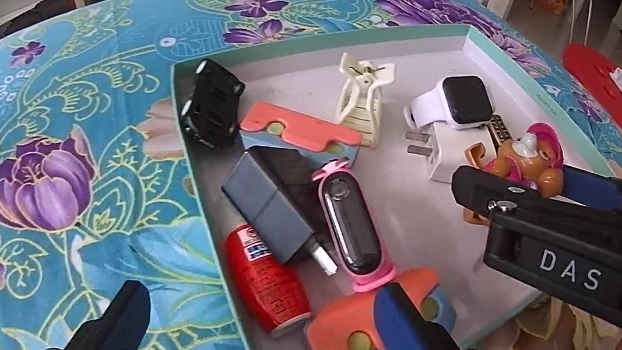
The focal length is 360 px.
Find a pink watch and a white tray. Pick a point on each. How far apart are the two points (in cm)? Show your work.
Pink watch: pixel (349, 227), depth ≈ 14.1 cm
White tray: pixel (427, 201), depth ≈ 19.8 cm
Difference across the image ≈ 6.5 cm
Depth difference = 19.8 − 14.1 = 5.7 cm
Total distance = √(difference across the image² + depth difference²) = √(6.5² + 5.7²) = 8.6 cm
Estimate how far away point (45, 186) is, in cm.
20.8
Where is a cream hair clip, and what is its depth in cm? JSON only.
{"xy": [361, 104], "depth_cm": 21.2}
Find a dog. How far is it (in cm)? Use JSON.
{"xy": [524, 163], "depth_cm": 14.9}
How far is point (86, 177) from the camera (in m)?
0.215
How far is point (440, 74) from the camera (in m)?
0.275
